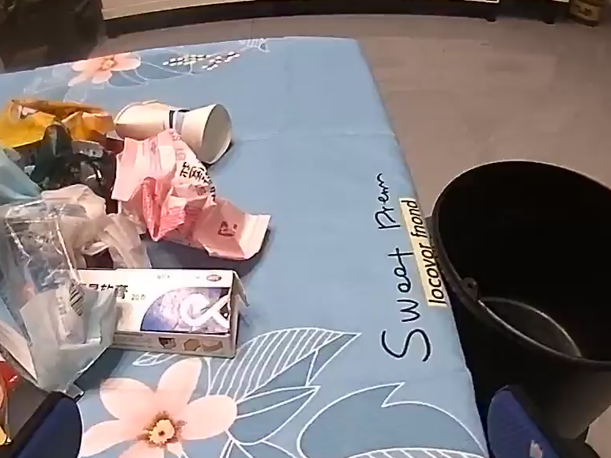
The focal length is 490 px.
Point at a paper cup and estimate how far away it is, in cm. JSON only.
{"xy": [205, 127], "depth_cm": 39.6}
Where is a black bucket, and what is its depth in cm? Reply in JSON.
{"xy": [565, 285], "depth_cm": 45.4}
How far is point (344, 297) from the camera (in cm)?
31.8
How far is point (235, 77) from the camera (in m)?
0.544
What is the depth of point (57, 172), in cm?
33.2
